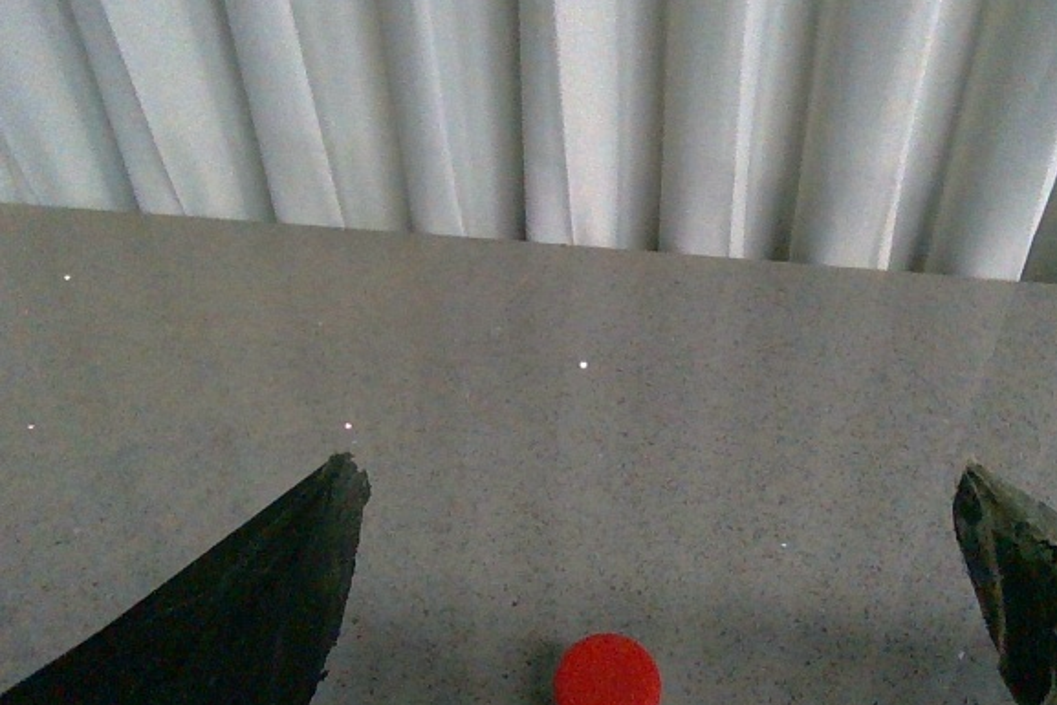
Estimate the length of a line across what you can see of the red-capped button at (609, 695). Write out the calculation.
Actual span ≈ 3.7 cm
Edges: (554, 695), (660, 695)
Span in pixels = 660 - 554 = 106 px
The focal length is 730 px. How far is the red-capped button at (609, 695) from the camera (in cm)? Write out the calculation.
Distance from the camera = focal length * actual span / span in pixels = 730 * 3.7 / 106 = 25.5 cm
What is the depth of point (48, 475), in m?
0.455
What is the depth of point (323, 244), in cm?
74.2
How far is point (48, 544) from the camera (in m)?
0.407
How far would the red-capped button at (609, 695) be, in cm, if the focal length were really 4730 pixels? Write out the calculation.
Distance from the camera = focal length * actual span / span in pixels = 4730 * 3.7 / 106 = 165.1 cm
